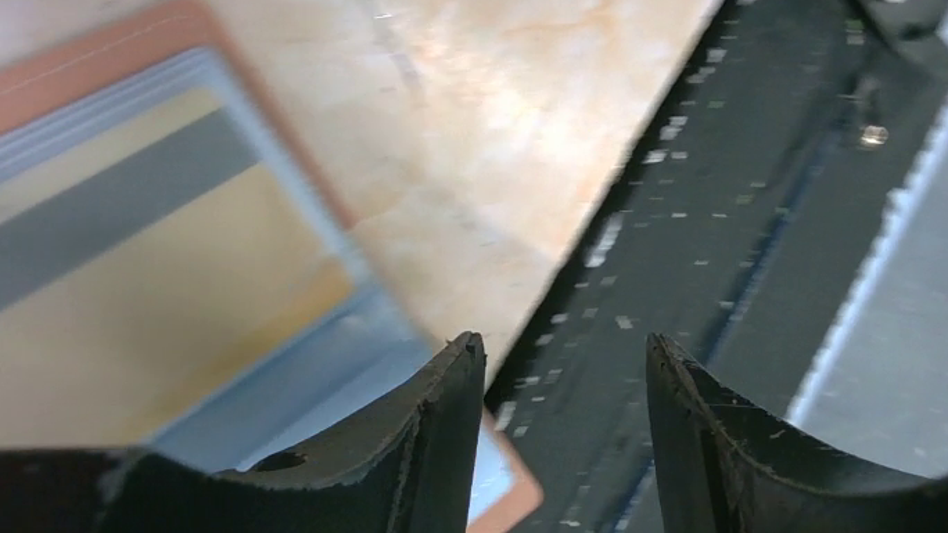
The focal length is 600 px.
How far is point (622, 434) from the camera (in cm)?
20.3
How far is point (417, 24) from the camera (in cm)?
14.7
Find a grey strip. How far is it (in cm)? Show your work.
Pixel: (75, 224)
Opposite edges: (80, 184), (114, 245)
Apparent size = sqrt((114 - 80)^2 + (245 - 184)^2) = 70 px
True size ≈ 1.3 cm
Depth = focal length * true size / apparent size = 600 * 1.3 / 70 = 11.1 cm
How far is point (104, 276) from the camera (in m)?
0.121
